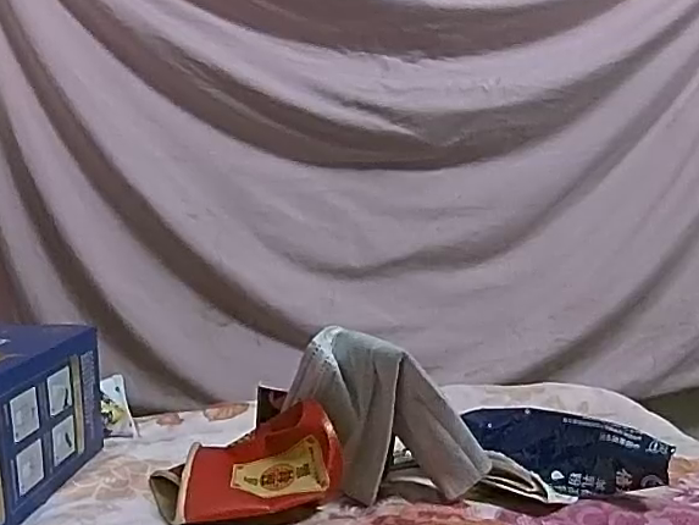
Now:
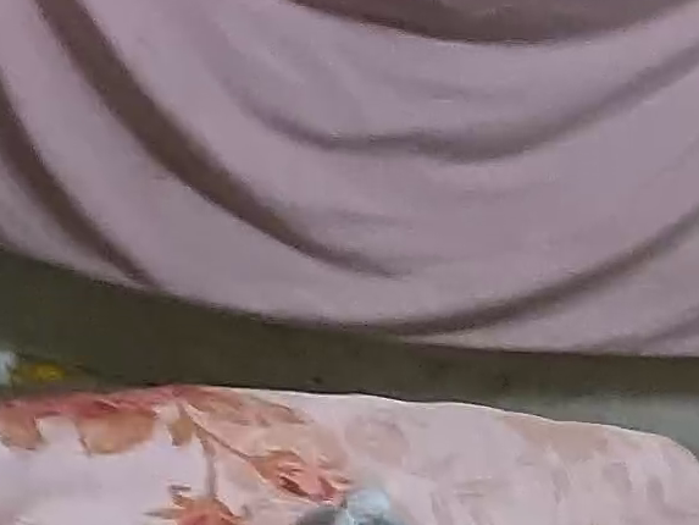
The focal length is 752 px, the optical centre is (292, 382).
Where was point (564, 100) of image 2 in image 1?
[534, 197]
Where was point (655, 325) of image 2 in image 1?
[657, 366]
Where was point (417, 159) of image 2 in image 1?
[425, 272]
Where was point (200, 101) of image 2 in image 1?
[243, 256]
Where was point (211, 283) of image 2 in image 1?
hidden
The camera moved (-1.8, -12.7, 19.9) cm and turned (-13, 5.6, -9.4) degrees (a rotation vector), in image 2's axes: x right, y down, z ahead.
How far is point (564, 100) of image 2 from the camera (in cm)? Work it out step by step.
Same point in image 1: (534, 197)
Lens distortion: too large to triangulate
Depth ≈ 98.0 cm
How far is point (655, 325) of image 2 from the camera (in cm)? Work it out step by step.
Same point in image 1: (657, 366)
Lens distortion: too large to triangulate
Depth ≈ 110.1 cm
